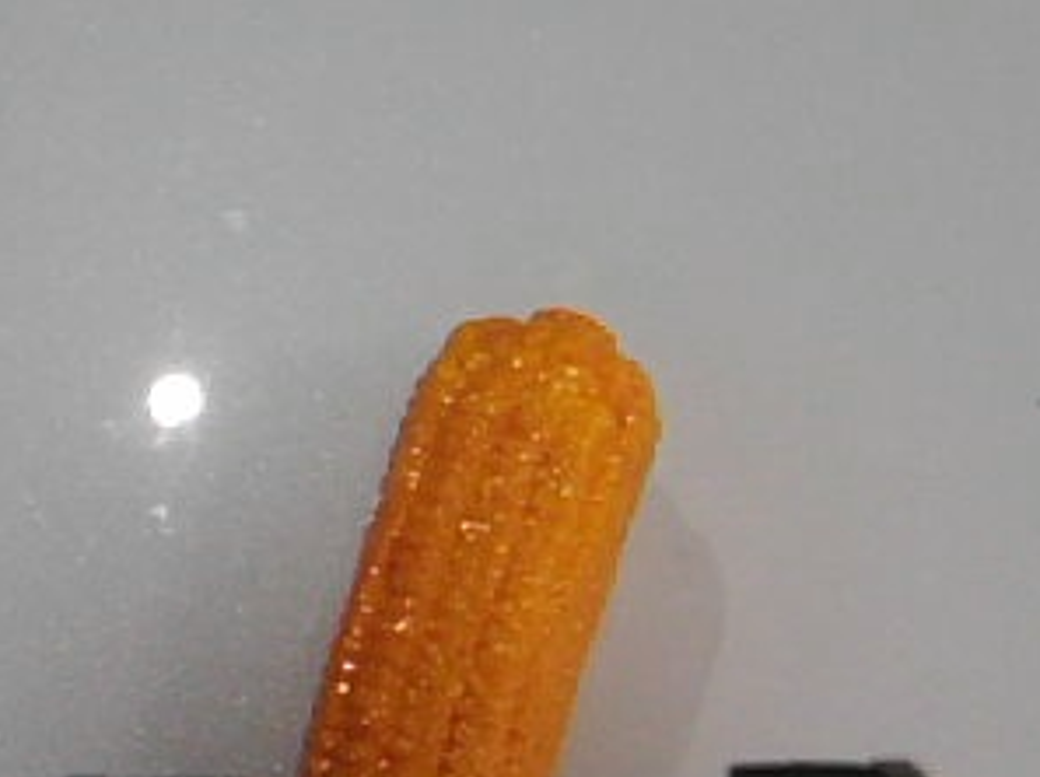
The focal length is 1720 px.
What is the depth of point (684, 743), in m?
0.321
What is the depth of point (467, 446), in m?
0.303
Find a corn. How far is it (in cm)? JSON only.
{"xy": [530, 428], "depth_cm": 30.2}
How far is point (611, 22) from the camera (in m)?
0.405
